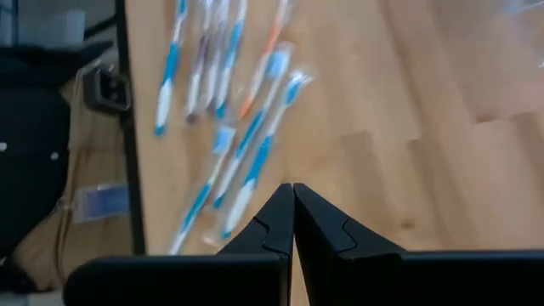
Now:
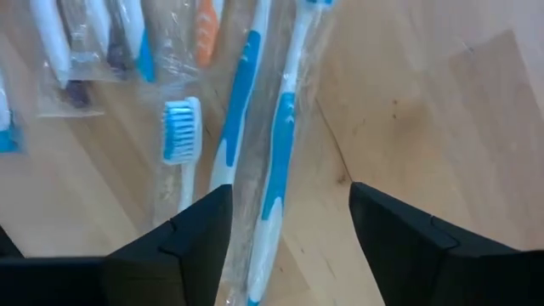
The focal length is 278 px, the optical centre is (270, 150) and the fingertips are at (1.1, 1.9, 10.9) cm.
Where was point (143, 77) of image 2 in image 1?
[217, 115]
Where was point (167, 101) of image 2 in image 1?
[223, 127]
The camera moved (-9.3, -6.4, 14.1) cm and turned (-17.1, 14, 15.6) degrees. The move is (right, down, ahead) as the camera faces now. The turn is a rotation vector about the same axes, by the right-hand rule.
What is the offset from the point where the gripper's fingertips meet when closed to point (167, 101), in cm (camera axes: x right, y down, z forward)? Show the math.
Same point in image 1: (223, 127)
Lens distortion: small
Corrected for the turn = (223, 127) rotated by (17.1, -14, -15.6) degrees = (125, 60)
Parallax in x = 125 - 167 = -42 px
Pixels from centre = 125 - 270 = -145 px
Depth = (focal length * move right - pixels from centre * move ahead) / parallax = (278 * (-9.3) - (-145) * 14.1) / (-42) = (-2585.4 - (-2044.5)) / (-42) = -540.9 / (-42) = 12.9 cm
Right of the camera = (x - centre x) * depth / focal length = (167 - 270) * 12.9 / 278 = -4.8 cm
Down from the camera = (y - centre y) * depth / focal length = (101 - 150) * 12.9 / 278 = -2.3 cm
From the fingertips = (right, down, depth) - fingertips = (-4.8, -2.3, 12.9) - (1.1, 1.9, 10.9) = (-5.9, -4.2, 2.0) cm
Is that point where the fingertips would close? no
